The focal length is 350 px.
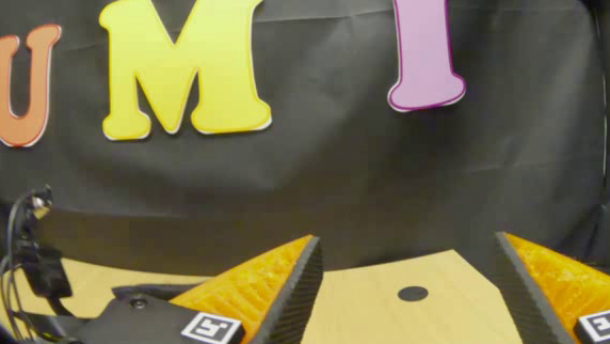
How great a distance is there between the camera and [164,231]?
0.653m

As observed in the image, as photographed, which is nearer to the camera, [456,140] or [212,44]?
[212,44]

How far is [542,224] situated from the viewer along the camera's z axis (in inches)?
25.17

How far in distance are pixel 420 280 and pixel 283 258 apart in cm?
57.7

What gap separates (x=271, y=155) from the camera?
600 millimetres

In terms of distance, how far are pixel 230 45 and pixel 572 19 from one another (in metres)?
0.736

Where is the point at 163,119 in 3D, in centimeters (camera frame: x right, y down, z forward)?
(-26.6, -9.3, 59.0)

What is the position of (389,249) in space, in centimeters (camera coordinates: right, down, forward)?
(17.1, 19.4, 70.8)

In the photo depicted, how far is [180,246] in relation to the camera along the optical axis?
0.672 meters

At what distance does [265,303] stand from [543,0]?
0.806 meters

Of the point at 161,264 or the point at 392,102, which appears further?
the point at 161,264

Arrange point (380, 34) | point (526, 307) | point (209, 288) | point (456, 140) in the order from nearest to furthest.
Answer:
1. point (526, 307)
2. point (209, 288)
3. point (380, 34)
4. point (456, 140)

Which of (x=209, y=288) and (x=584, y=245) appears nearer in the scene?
(x=209, y=288)

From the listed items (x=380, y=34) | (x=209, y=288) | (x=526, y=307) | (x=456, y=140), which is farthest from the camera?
(x=456, y=140)

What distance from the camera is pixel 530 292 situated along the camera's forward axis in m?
0.085

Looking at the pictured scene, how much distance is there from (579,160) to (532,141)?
0.137m

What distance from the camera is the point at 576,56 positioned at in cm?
52.9

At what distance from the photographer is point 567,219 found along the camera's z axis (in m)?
0.621

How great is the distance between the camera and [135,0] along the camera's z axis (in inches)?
21.68

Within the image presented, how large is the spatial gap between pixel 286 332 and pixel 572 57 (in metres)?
0.797

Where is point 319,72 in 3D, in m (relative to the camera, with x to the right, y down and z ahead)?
(0.021, -0.195, 0.573)

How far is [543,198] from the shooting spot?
24.78 inches

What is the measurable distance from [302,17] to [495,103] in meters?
0.440
